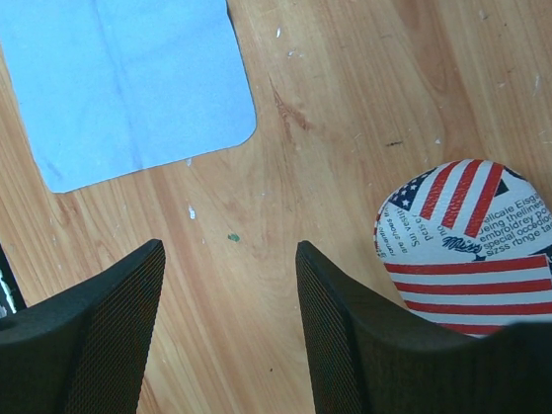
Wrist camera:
Work out how far the flag-patterned case located at (x=482, y=247) is from the camera's viewpoint. Measure in inches. Number only.
Answer:
5.9
Depth of pixel (x=256, y=131) from the viewer? Measure in inches. Number only.
Answer:
7.8
Need to know the nearer one: pixel (x=44, y=308) or pixel (x=398, y=165).
Answer:
pixel (x=44, y=308)
i need the depth for pixel (x=265, y=361)
Measure in inches. Number only.
Answer:
8.9
how far is it the flag-patterned case located at (x=482, y=247) to pixel (x=330, y=235)
Measure in inches. Number only.
Answer:
2.7
In this picture, how far from the camera is pixel (x=86, y=47)? Measure in inches. Number only.
Answer:
8.3
what is distance of pixel (x=330, y=235) to the camera
Measure in inches. Number only.
Answer:
7.9
camera to pixel (x=351, y=182) distance pls
Measure in inches. Number only.
Answer:
7.6
